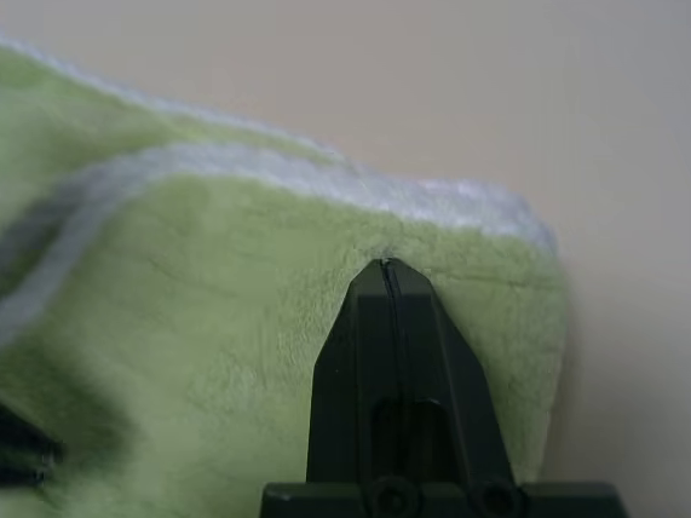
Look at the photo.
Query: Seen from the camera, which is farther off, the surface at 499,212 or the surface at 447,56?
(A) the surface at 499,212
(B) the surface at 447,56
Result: B
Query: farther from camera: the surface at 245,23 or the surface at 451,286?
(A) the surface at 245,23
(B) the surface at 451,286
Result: A
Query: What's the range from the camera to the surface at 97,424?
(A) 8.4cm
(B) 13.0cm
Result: B
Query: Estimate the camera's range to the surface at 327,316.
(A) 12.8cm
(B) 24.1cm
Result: A
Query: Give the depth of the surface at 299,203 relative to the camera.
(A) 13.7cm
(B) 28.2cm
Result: A
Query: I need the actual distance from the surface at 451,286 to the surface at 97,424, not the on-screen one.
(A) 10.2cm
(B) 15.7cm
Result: A
